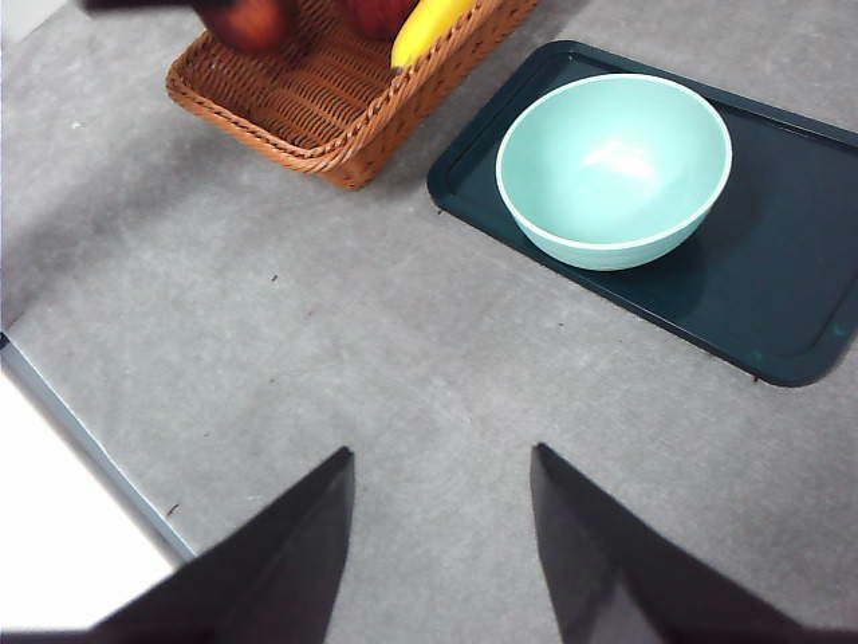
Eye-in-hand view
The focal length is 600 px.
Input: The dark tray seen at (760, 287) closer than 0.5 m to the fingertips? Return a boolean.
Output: true
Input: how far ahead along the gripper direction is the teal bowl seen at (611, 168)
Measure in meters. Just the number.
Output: 0.282
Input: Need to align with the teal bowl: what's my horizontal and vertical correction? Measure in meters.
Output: 0.107 right / 0.024 up
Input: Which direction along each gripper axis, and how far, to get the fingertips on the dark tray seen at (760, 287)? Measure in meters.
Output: 0.172 right / 0.030 down / 0.206 forward
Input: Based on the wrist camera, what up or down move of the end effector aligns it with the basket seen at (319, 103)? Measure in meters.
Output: 0.058 up
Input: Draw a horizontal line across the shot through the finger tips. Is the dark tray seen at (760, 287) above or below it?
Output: above
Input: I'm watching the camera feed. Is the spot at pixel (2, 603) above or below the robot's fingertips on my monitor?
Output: below
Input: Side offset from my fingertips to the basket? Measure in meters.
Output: 0.093 left
